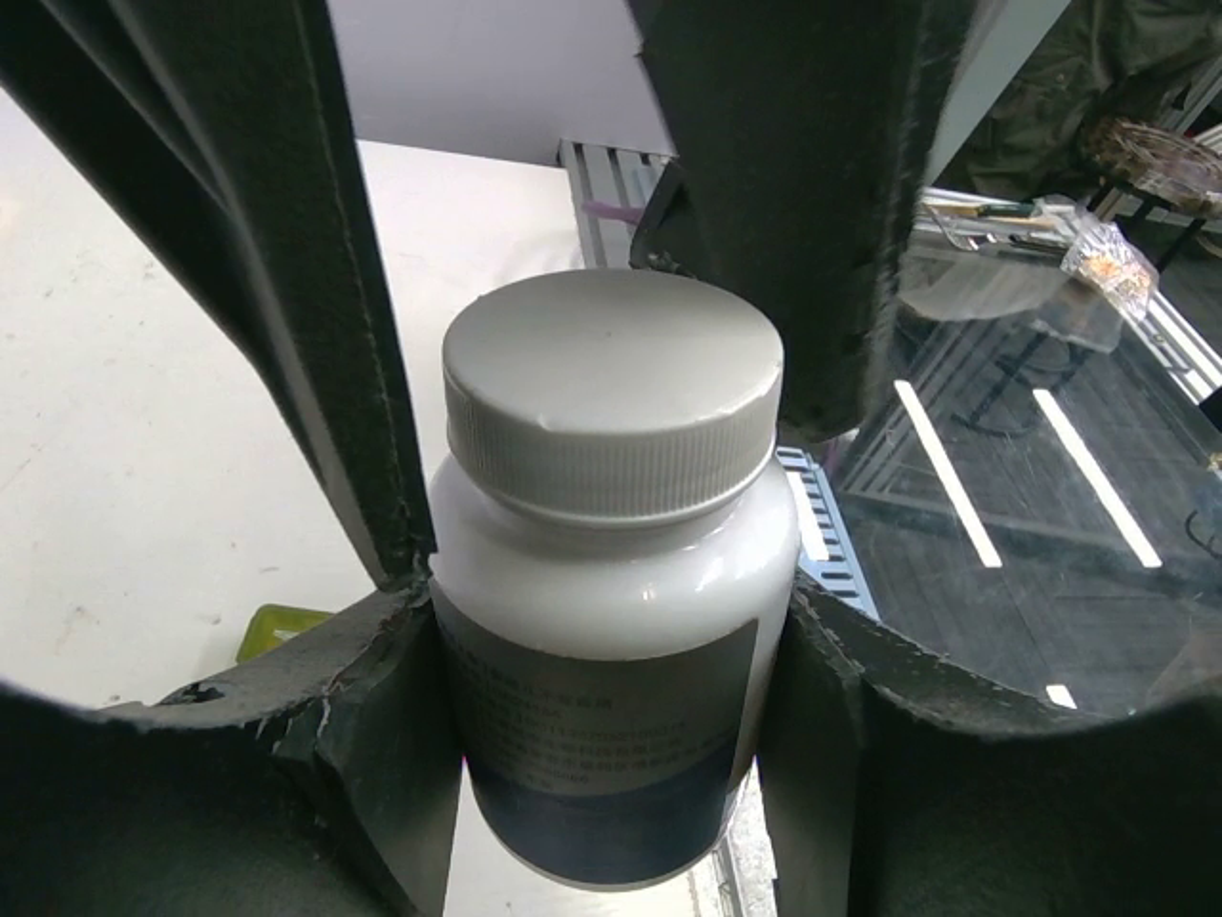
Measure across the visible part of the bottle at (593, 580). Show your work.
Real span ≈ 4.5 cm
Opposite edges: (432, 584), (793, 576)
Apparent span = sqrt((793 - 432)^2 + (584 - 576)^2) = 361 px
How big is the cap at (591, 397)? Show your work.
Real span ≈ 3.5 cm
Opposite edges: (447, 397), (778, 397)
Apparent span = 778 - 447 = 331 px
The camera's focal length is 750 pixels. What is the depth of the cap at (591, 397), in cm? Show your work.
Depth = focal length * real span / apparent span = 750 * 3.5 / 331 = 7.9 cm
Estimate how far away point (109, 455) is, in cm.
34.1
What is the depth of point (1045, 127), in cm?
165.6
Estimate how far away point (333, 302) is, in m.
0.06
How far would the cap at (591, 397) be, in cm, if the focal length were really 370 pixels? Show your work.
Depth = focal length * real span / apparent span = 370 * 3.5 / 331 = 3.9 cm
